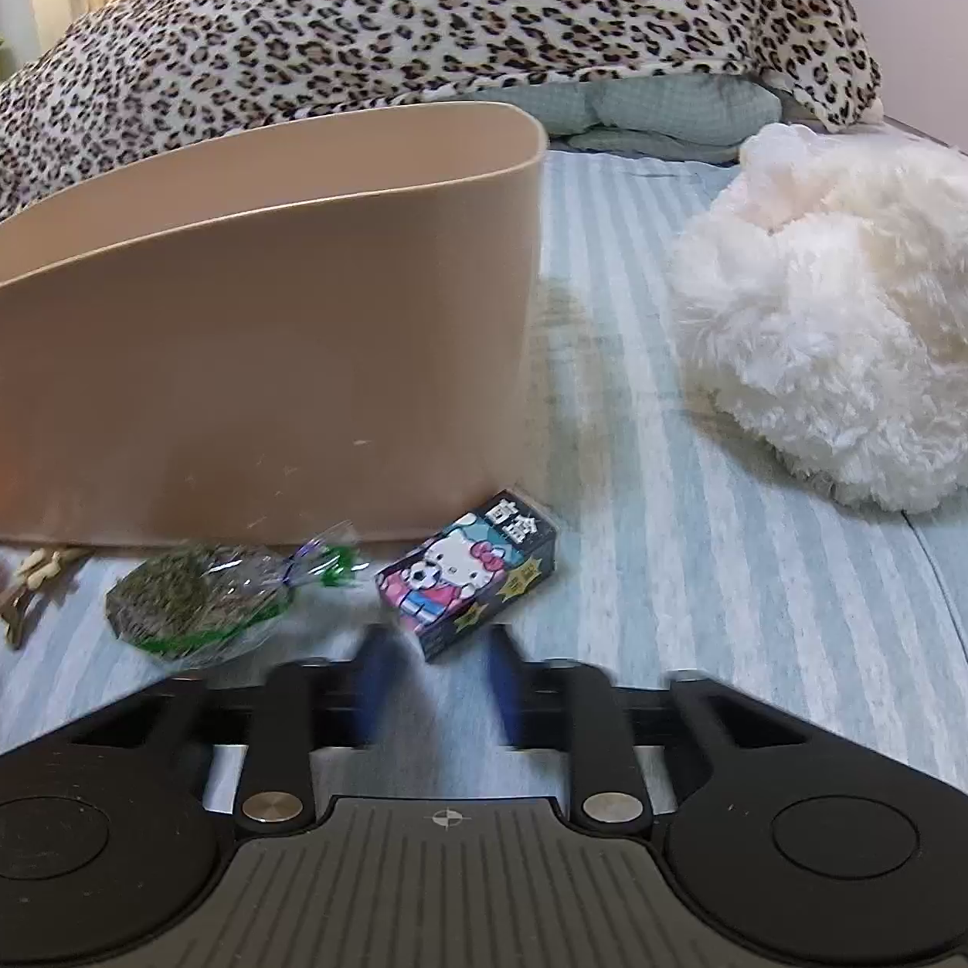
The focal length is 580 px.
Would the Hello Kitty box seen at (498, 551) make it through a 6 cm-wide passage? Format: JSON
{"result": true}

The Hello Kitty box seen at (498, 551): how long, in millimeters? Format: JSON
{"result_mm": 52}

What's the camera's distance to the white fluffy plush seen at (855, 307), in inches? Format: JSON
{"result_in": 6.2}

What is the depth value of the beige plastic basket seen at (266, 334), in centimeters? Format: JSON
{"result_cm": 12.1}

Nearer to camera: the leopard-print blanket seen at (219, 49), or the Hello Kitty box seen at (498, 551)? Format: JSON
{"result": "Hello Kitty box"}

